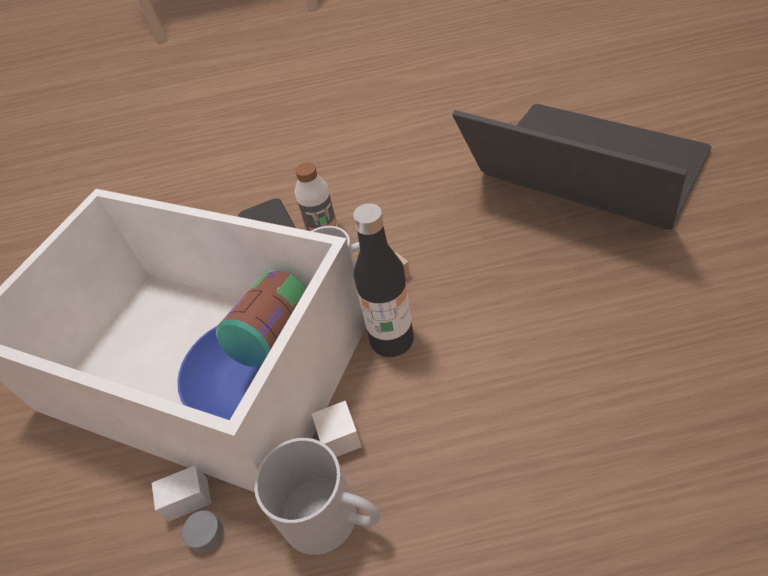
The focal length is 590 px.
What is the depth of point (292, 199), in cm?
100.4
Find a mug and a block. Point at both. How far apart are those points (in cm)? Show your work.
Mug: pixel (304, 491), depth ~ 66.9 cm
Block: pixel (181, 493), depth ~ 64.9 cm
Offset across the image ~ 13.3 cm
Depth offset = 66.9 - 64.9 = 2.0 cm
Straight-line distance = sqrt(offset across the image**2 + depth offset**2) = sqrt(13.3**2 + 2.0**2) = 13.4 cm
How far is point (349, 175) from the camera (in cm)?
102.7
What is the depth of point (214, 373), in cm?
77.8
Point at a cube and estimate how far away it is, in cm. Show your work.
Position in the image: (337, 429)
Opposite edges: (328, 407), (344, 453)
Apparent size = sqrt((344 - 328)**2 + (453 - 407)**2) = 49 px
True size ~ 5.7 cm
Depth = focal length * true size / apparent size = 590 * 5.7 / 49 = 68.6 cm
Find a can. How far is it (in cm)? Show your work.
Position in the image: (259, 317)
Opposite edges: (232, 358), (283, 271)
Apparent size = sqrt((283 - 232)**2 + (358 - 271)**2) = 101 px
True size ~ 12.3 cm
Depth = focal length * true size / apparent size = 590 * 12.3 / 101 = 71.9 cm
